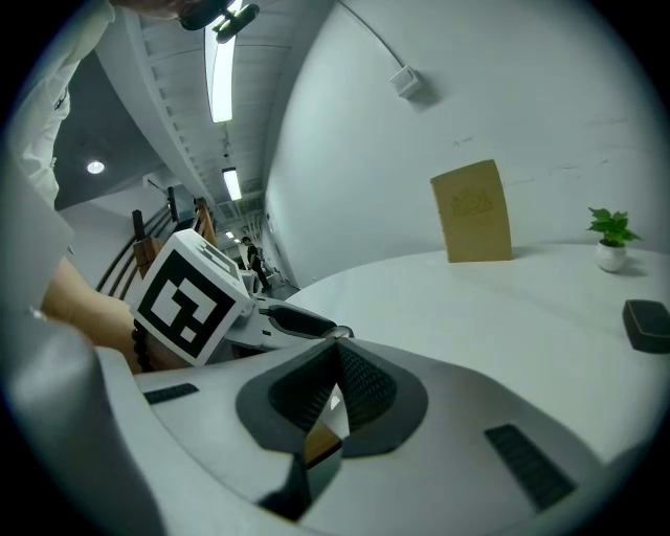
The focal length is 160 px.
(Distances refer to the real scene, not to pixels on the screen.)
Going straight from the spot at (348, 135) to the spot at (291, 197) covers 1.195 m.
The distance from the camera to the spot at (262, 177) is 2.865 m.
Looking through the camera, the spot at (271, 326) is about 0.136 m away.
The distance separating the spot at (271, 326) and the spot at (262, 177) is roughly 3.642 m.
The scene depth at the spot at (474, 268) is 0.294 m.
